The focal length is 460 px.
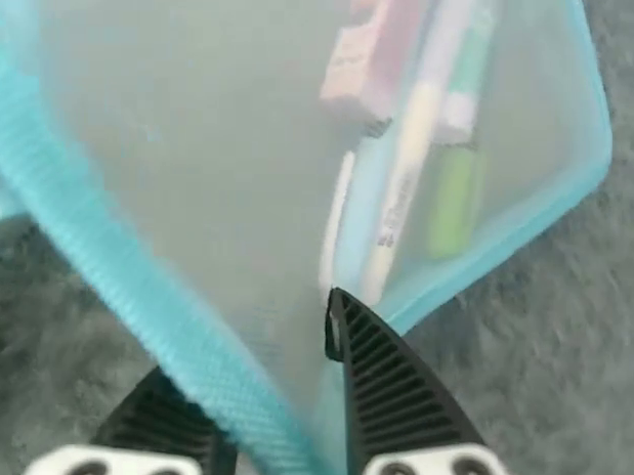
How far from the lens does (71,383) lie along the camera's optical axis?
170 mm

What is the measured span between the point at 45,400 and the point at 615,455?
0.23 m

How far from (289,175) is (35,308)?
0.335 feet

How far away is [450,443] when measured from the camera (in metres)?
0.08

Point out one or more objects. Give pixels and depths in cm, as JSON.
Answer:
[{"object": "green marker", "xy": [453, 204], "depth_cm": 17.3}, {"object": "pink eraser", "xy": [357, 66], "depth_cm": 16.9}]

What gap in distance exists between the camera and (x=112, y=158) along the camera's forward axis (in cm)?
15.1

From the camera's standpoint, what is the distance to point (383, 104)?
168mm

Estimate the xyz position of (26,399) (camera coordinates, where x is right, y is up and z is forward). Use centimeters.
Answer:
(-10.5, -5.8, 16.8)

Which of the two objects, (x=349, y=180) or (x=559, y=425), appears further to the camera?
(x=559, y=425)

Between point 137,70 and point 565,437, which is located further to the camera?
point 565,437

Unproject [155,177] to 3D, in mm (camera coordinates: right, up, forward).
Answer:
(-53, 20, 154)

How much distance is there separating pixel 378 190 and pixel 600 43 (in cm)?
13.4

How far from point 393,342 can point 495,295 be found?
108 millimetres

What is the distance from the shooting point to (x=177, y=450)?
0.249 ft

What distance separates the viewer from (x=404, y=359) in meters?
0.09

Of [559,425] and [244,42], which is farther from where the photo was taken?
[559,425]

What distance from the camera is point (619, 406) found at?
0.20m

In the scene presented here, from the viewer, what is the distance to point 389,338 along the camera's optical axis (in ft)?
0.33
